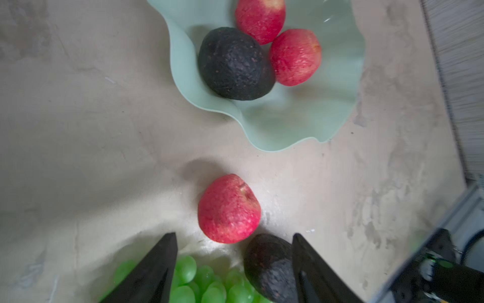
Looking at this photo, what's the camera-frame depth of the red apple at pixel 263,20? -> 17.3 cm
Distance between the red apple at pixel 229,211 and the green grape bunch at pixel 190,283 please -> 7.0 cm
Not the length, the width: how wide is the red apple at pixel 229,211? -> 5.5 cm
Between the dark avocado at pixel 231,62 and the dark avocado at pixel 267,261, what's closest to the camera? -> The dark avocado at pixel 231,62
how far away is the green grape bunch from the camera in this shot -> 14.6 cm
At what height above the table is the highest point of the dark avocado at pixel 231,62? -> 6.5 cm
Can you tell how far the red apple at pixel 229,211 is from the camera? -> 13.7 cm
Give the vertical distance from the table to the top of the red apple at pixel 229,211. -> 5.3 cm
